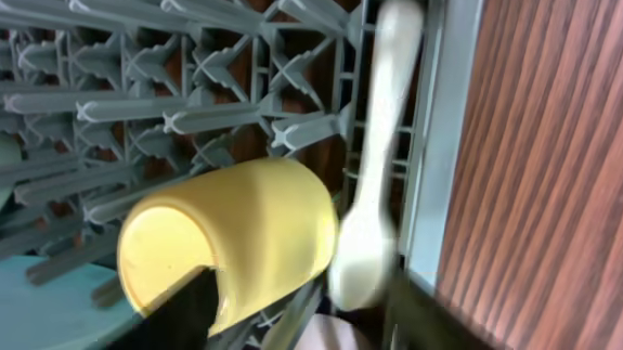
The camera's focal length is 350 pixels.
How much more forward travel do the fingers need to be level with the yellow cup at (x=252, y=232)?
1.4 inches
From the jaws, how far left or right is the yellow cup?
0.7 inches left
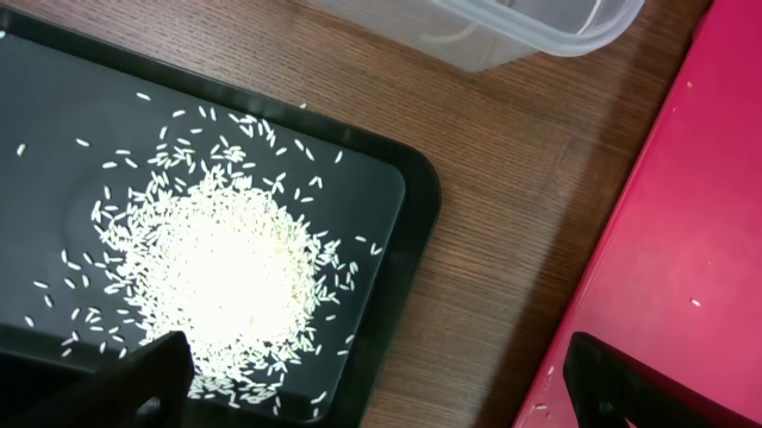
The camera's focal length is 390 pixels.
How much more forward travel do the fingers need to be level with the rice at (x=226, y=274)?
4.2 inches
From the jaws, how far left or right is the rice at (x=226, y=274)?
3.3 inches left
